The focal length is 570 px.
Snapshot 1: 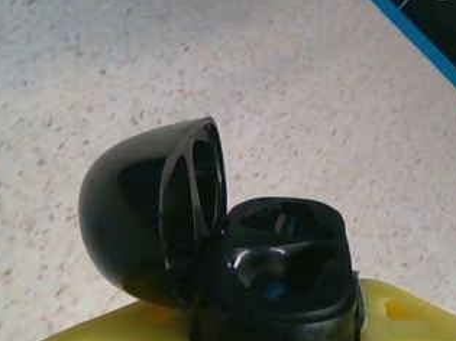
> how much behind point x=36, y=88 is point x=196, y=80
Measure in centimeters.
7.1
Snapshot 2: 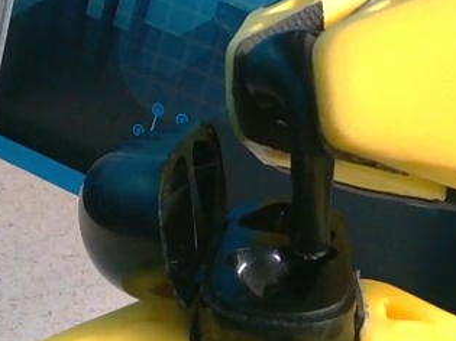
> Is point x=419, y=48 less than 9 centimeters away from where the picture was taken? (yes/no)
Yes
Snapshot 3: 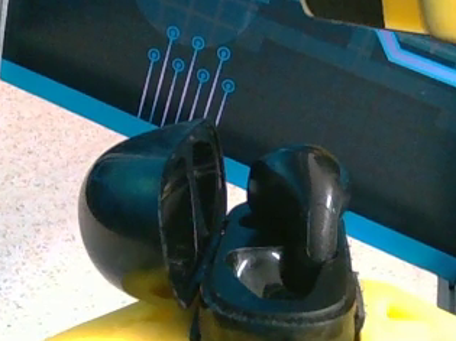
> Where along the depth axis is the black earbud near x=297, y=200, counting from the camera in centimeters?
8.3
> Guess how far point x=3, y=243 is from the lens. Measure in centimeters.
52.4
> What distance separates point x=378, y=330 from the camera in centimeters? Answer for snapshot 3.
7.7
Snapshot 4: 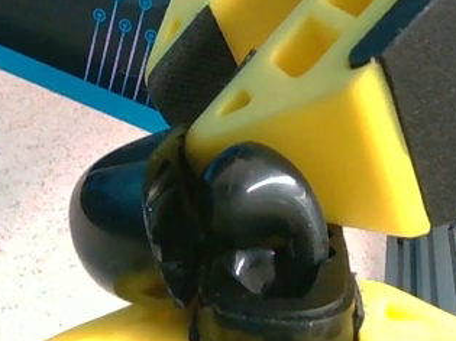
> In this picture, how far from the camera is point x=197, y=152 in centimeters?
9.1
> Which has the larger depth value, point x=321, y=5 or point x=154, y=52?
point x=154, y=52
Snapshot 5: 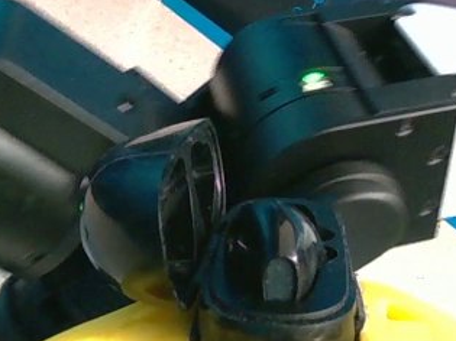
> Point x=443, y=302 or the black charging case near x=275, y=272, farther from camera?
point x=443, y=302
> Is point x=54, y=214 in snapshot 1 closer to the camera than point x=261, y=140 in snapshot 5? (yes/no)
No
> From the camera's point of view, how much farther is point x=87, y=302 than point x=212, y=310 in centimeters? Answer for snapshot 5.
12.1
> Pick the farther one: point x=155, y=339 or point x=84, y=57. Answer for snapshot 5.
point x=84, y=57
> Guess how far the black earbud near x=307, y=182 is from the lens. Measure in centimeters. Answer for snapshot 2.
7.7
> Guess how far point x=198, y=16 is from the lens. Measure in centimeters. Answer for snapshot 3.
70.6
